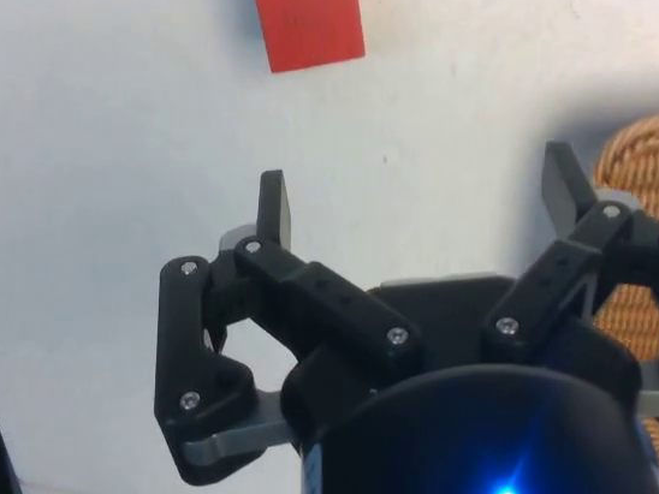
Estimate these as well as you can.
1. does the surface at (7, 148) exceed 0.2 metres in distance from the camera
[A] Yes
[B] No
A
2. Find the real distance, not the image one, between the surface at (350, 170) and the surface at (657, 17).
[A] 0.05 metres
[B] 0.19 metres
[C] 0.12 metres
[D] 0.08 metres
B
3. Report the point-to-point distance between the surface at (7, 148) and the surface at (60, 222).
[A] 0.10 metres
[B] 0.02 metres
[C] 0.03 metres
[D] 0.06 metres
D
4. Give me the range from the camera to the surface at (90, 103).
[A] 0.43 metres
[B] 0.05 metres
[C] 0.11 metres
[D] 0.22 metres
A
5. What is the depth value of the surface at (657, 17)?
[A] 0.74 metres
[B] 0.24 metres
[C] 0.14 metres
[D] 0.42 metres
D
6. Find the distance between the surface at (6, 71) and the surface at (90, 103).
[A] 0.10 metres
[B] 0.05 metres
B
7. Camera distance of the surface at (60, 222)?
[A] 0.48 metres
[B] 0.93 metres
A
